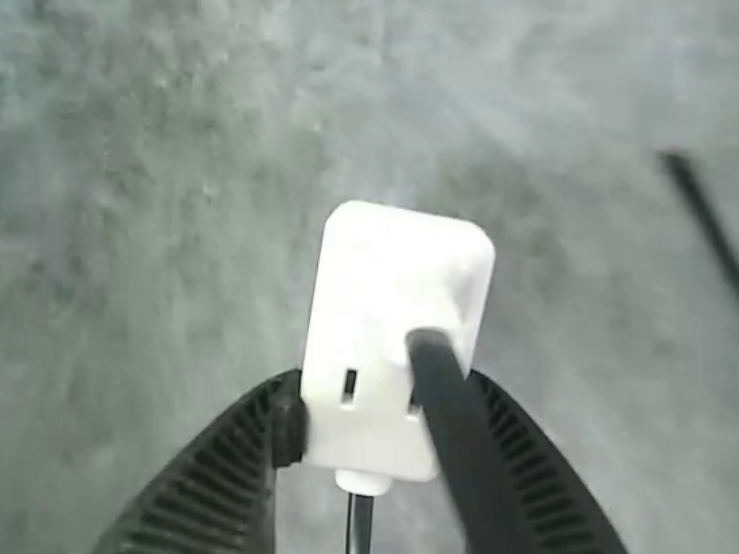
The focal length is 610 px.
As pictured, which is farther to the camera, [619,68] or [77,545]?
[77,545]

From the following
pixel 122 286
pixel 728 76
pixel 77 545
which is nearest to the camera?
pixel 728 76

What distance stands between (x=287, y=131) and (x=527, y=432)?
89 mm

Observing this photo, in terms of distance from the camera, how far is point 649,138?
0.470 ft

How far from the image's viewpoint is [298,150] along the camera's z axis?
5.88 inches

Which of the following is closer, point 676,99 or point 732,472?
point 676,99

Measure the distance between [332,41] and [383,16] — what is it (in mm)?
13

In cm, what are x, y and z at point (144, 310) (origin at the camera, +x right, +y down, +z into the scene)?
(-5.9, 0.9, 16.3)

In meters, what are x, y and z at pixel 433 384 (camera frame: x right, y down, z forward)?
(0.009, 0.015, 0.085)

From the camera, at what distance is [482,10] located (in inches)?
5.42

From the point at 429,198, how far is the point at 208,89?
0.190 feet

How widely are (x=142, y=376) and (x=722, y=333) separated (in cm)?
15.5

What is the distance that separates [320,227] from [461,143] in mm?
41

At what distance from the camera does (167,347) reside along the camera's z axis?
16.6 cm

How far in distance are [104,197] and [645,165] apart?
13.3 cm

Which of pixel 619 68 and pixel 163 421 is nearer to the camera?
pixel 619 68

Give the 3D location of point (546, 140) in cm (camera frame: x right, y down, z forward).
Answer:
(4.3, -3.3, 14.5)

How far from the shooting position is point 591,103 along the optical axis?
142 mm

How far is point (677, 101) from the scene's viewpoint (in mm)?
141

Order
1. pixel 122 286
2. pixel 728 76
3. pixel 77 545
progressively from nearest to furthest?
pixel 728 76 → pixel 122 286 → pixel 77 545

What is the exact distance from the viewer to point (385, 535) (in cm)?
17.8

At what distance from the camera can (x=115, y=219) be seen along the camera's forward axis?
0.157 meters

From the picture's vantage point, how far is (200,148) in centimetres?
15.1
